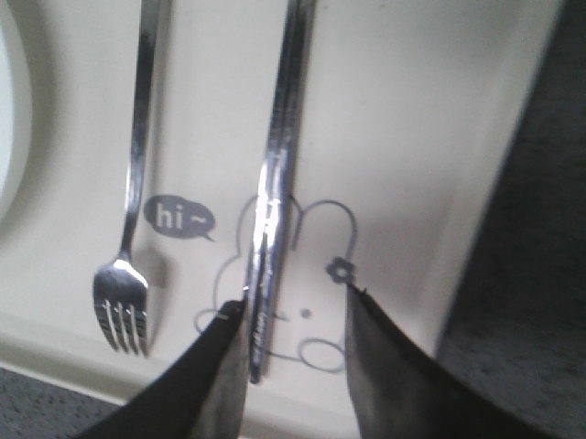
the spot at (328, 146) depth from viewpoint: 17.2 centimeters
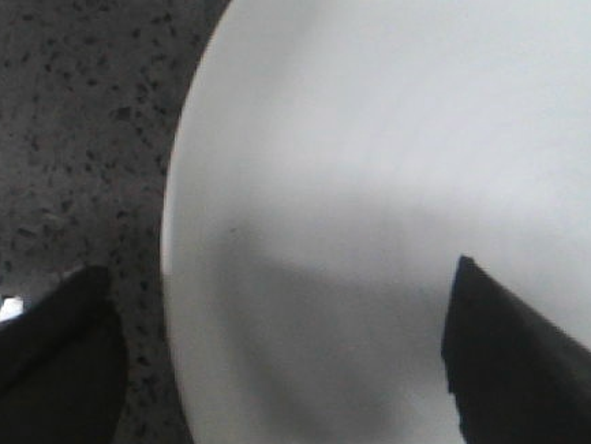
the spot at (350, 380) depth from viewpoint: 15.3 centimeters
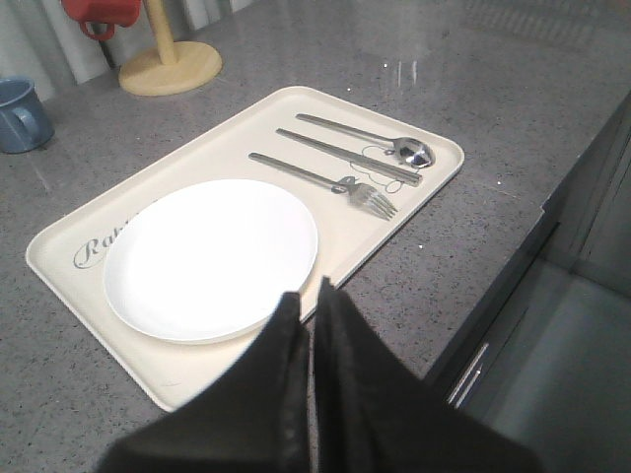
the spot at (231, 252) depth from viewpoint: 43.7 centimeters
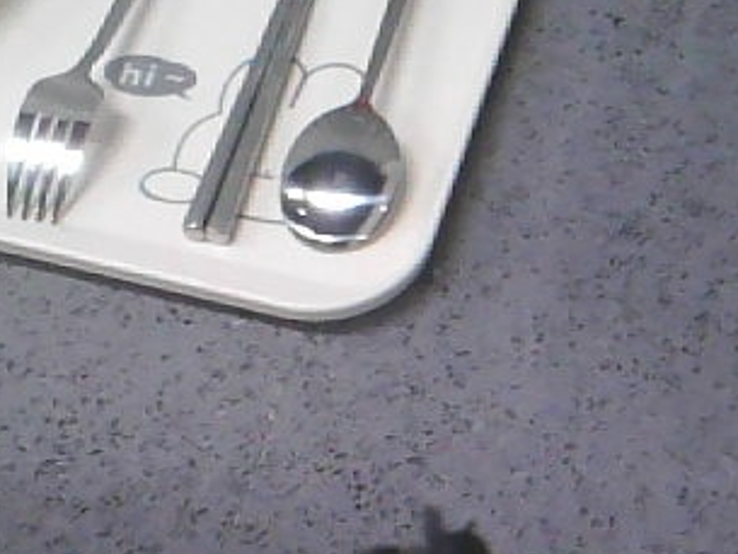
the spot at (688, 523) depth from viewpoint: 30.4 centimeters
